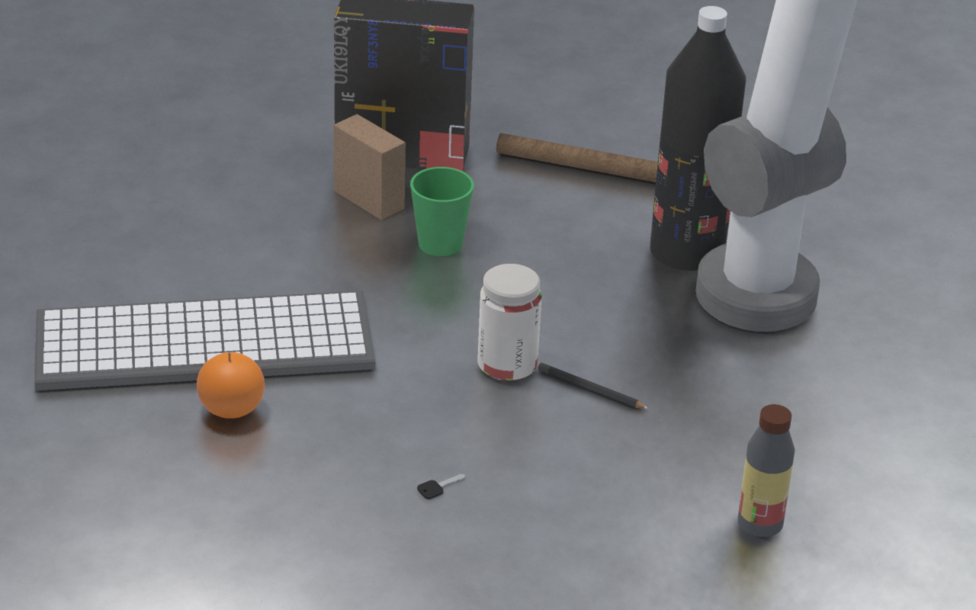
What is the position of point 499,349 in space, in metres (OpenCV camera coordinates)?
(0.012, 0.047, 2.305)

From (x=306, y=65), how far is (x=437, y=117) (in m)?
0.309

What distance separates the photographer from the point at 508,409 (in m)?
2.295

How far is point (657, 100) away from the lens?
9.245ft

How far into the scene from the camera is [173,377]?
7.566 ft

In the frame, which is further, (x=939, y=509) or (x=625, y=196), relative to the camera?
(x=625, y=196)

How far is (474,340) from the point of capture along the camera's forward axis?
94.11 inches

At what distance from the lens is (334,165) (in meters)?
2.596

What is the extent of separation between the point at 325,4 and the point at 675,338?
2.803 ft

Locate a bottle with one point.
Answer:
(767, 473)

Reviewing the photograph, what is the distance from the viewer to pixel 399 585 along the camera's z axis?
2076 millimetres

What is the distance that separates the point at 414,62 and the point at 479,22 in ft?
1.332

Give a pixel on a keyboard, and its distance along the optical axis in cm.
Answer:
(199, 338), 234.8 cm

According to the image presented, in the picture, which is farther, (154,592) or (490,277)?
(490,277)

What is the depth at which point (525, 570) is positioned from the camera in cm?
209.8

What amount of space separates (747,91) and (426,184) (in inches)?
21.29

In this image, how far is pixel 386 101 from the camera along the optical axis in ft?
8.584

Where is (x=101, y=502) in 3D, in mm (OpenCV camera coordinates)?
(-382, 194, 2156)

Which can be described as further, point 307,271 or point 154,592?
point 307,271
